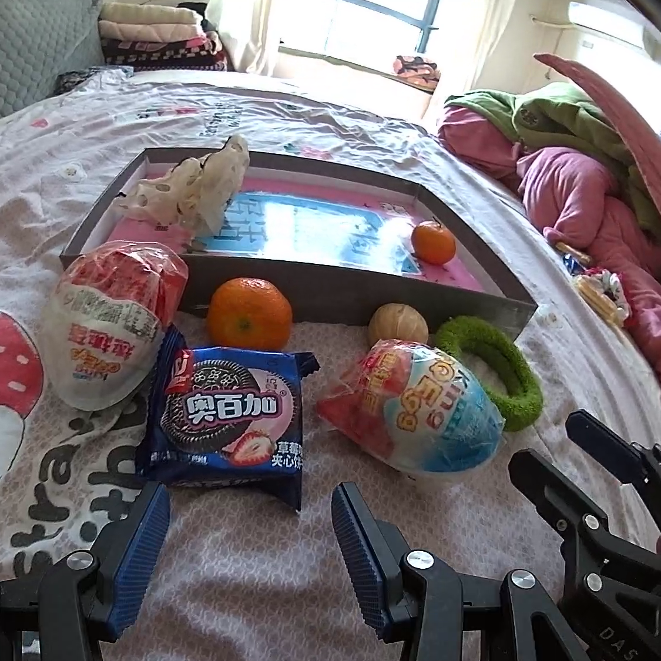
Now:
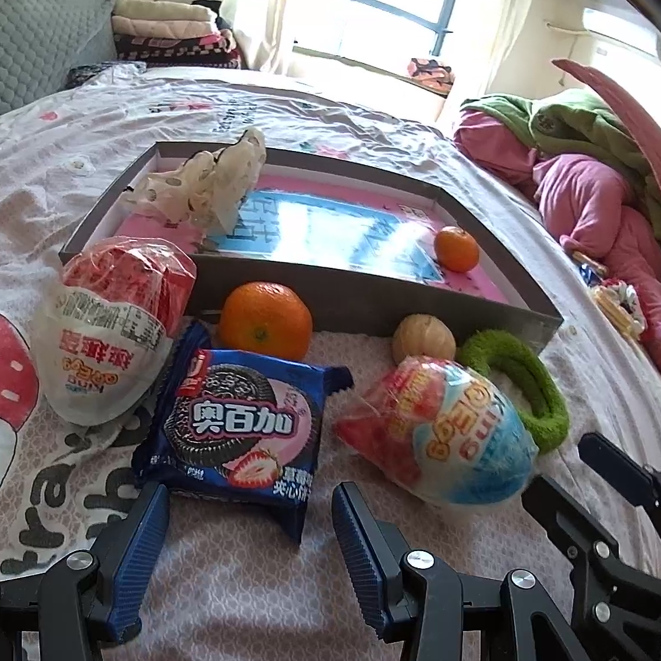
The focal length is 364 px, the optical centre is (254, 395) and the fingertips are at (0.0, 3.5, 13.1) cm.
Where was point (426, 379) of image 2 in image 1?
[394, 358]
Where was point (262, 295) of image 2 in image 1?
[245, 289]
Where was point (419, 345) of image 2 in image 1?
[392, 331]
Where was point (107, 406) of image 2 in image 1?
[109, 392]
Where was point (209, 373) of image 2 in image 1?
[195, 369]
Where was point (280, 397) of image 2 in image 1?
[261, 382]
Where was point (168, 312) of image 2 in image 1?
[164, 309]
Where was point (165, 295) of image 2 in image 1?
[162, 293]
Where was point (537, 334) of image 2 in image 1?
[512, 320]
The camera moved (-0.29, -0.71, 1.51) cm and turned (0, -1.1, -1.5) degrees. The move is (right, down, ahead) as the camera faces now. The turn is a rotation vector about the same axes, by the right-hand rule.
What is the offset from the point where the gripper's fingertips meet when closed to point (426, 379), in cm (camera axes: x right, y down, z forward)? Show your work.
Match in image 1: (394, 358)
Lens distortion: too large to triangulate
Estimated depth ≈ 11.6 cm
Right of the camera ≈ 6.0 cm
Down from the camera ≈ -0.5 cm
Offset = (right, down, depth) − fingertips = (6.0, -0.5, 11.6) − (0.0, 3.5, 13.1) = (6.0, -4.0, -1.5) cm
Is that point where the fingertips would close? no
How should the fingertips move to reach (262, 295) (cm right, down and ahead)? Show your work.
Match in image 1: (245, 289)
Lens distortion: small
Without the rotation = (245, 289) rotated by (0, 1.1, 1.5) degrees = (255, 289)
Shift in x = 255 − 262 = -7 px, too small to triangulate
Estimated depth ≈ 14.0 cm
Right of the camera ≈ 0.3 cm
Down from the camera ≈ -4.0 cm
Offset = (right, down, depth) − fingertips = (0.3, -4.0, 14.0) − (0.0, 3.5, 13.1) = (0.3, -7.5, 0.9) cm
Is that point where the fingertips would close? no
